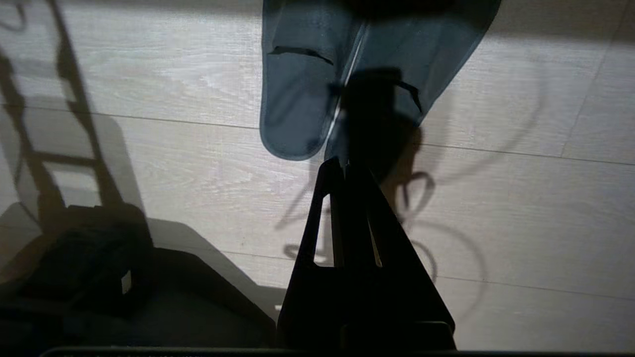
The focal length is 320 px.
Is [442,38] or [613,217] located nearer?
[442,38]

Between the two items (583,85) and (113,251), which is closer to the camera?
(583,85)

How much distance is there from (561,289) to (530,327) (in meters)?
0.083

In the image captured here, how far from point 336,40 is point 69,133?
373 mm

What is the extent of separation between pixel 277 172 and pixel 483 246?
29.7 cm

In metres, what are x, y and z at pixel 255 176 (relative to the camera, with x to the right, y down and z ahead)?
(-0.084, -0.003, 0.419)

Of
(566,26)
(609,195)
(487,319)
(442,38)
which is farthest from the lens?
(487,319)

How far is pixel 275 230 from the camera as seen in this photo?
1.486 ft

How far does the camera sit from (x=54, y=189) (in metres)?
0.455

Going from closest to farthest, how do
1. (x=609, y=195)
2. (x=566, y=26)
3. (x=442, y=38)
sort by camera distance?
(x=442, y=38) < (x=566, y=26) < (x=609, y=195)

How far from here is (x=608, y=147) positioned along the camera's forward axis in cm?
36.2

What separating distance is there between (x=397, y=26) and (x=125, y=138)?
35.4 centimetres

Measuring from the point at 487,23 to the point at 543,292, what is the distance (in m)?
0.385

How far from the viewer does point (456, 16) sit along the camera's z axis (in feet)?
0.896

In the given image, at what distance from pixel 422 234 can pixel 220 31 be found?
35.2cm

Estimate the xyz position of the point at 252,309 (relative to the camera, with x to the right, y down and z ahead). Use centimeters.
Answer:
(-11.1, 21.5, 52.5)

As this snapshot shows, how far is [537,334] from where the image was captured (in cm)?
49.5

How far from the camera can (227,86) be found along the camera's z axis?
0.371 metres

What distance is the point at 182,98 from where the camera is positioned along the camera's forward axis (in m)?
0.382

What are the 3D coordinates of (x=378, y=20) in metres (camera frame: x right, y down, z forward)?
(0.055, -0.149, 0.299)

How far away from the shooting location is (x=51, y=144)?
423 millimetres

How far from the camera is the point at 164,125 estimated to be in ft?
1.308
